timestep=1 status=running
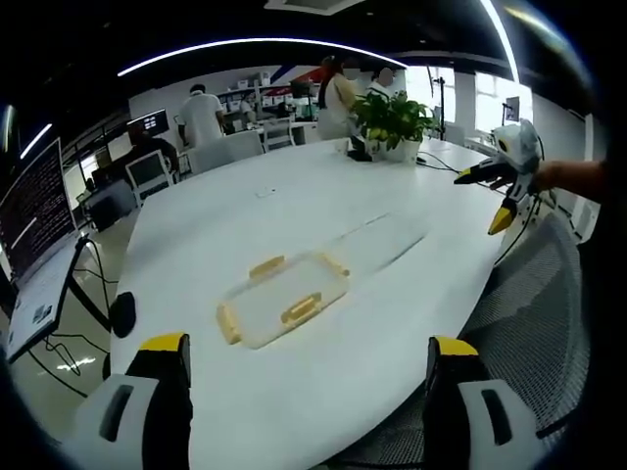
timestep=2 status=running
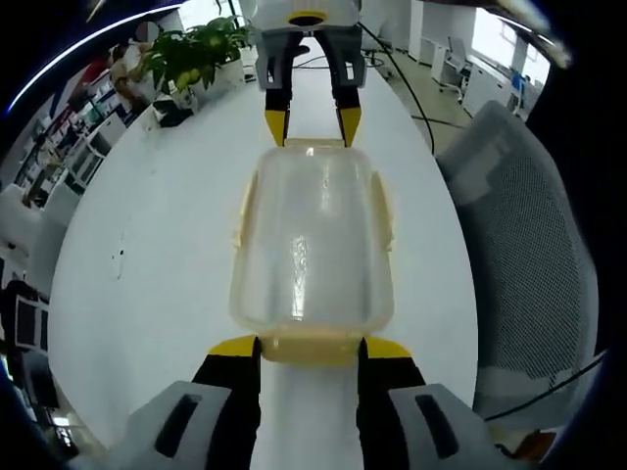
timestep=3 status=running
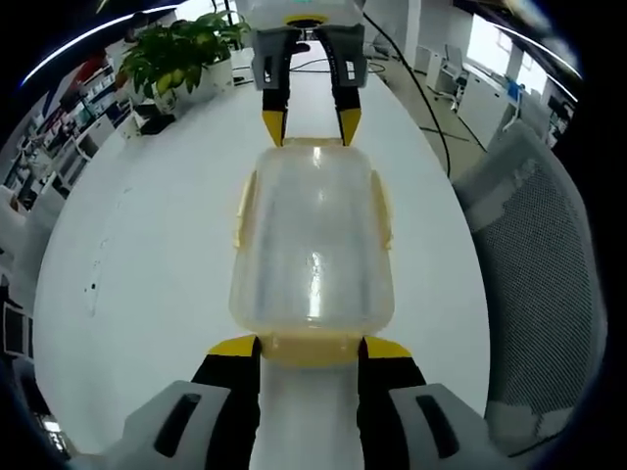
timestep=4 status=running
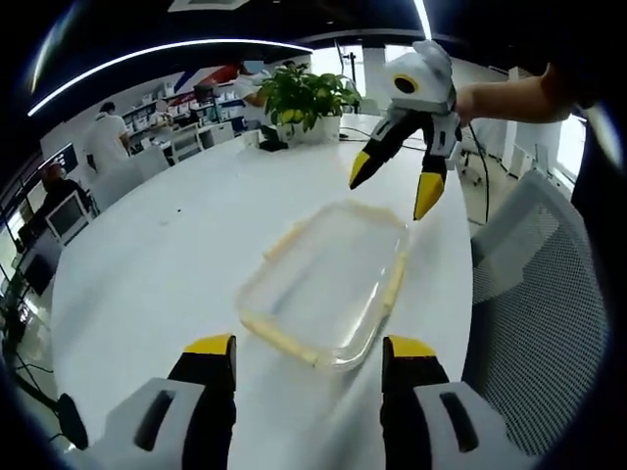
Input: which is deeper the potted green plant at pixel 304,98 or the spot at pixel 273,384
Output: the potted green plant at pixel 304,98
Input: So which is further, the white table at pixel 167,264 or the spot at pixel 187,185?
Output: the spot at pixel 187,185
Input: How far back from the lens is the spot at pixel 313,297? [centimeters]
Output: around 22.4 cm
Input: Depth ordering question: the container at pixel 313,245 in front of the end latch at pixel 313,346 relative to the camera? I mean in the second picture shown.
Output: no
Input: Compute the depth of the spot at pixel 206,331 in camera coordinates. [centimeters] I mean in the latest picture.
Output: around 19.8 cm
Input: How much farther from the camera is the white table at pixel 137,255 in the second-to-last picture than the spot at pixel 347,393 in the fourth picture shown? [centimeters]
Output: 7.9 cm
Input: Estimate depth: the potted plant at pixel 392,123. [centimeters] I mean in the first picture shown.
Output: around 71.0 cm
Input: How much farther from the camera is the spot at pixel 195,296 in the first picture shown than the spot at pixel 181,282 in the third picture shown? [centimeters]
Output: 9.5 cm
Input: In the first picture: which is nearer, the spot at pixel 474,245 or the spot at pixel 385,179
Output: the spot at pixel 474,245
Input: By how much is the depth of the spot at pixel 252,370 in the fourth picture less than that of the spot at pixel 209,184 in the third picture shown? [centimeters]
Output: 10.9 cm
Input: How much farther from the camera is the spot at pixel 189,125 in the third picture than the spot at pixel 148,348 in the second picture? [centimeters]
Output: 18.0 cm
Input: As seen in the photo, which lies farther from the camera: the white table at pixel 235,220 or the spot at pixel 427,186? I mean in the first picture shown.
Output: the spot at pixel 427,186
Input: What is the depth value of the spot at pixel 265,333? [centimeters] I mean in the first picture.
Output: around 24.4 cm
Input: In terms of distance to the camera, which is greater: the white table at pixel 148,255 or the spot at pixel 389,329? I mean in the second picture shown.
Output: the white table at pixel 148,255
